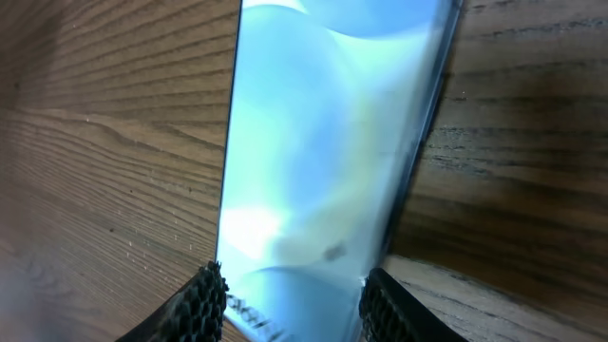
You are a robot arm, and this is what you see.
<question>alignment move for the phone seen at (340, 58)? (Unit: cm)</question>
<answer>Right: 1.3 centimeters and up: 6.2 centimeters</answer>
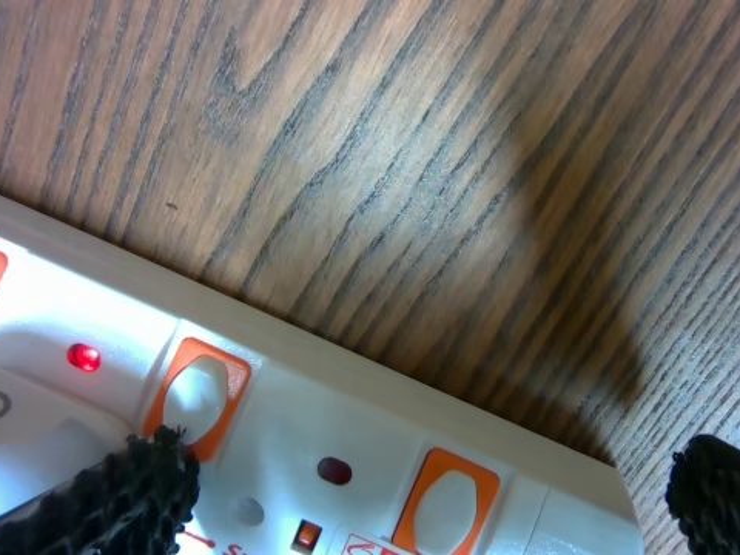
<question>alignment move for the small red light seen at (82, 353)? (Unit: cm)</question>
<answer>Left: 7.1 centimeters and up: 1.6 centimeters</answer>
